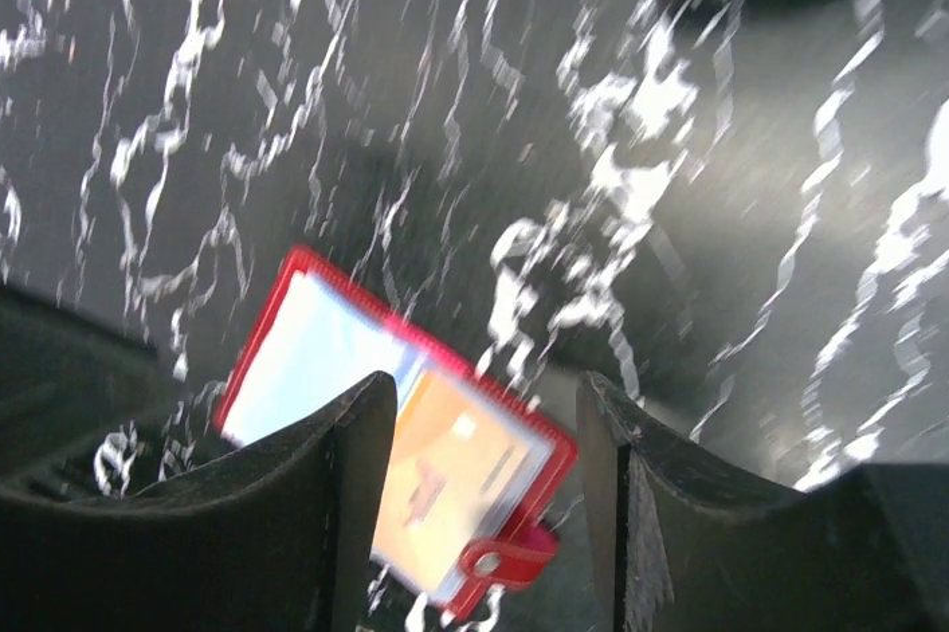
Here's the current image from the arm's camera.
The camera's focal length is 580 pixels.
Relative to my fingers, the red cover seen at (525, 545) is on my right.
To grasp the gold credit card seen at (458, 458), the jaws have to slide left.
